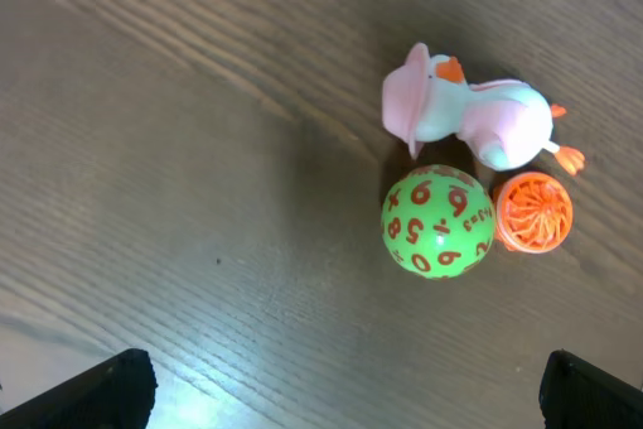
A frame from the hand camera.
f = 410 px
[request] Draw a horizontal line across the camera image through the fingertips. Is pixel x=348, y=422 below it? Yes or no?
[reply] Yes.
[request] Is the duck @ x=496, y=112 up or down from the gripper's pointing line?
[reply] Go up.
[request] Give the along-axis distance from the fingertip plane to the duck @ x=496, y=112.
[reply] 6.8 inches ahead.
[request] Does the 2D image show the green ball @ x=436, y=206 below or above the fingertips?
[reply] The green ball @ x=436, y=206 appears above the fingertips in the 2D image.
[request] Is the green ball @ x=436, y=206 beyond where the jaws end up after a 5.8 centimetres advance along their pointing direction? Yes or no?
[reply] Yes.
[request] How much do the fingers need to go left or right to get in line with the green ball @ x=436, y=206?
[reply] Maybe 2.0 inches to the right.
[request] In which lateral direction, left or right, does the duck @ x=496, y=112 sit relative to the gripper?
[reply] Confirmed: right.
